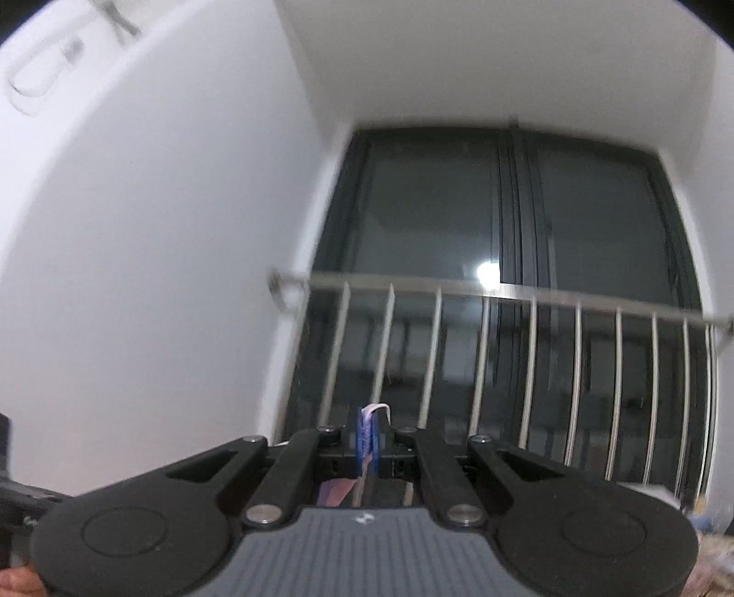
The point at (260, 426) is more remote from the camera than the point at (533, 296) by 24.0 centimetres.
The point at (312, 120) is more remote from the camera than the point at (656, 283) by 31.4 centimetres.
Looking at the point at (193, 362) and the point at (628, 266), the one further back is the point at (628, 266).
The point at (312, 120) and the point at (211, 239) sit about 75.3 centimetres from each other.
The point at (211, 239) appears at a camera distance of 81.8 centimetres.
